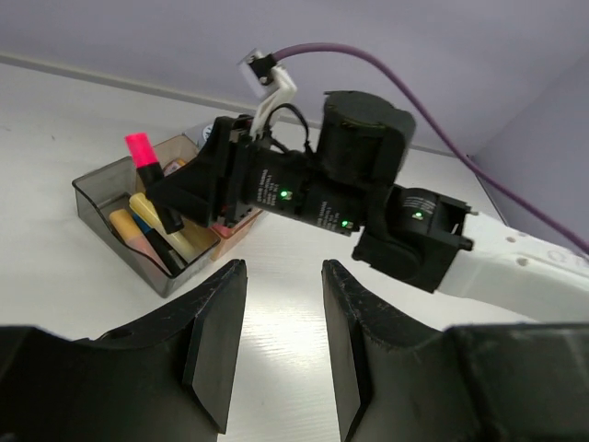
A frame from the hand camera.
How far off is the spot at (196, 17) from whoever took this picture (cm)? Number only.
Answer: 57.7
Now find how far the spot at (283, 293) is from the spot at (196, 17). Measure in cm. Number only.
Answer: 45.9
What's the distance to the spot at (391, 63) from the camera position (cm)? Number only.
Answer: 72.2
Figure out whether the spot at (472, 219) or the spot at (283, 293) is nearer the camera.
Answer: spot at (472, 219)
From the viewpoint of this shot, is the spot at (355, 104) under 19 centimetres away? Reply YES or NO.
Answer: NO
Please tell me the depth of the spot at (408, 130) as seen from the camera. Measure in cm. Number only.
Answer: 25.3
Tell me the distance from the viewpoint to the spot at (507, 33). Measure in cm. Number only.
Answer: 71.7
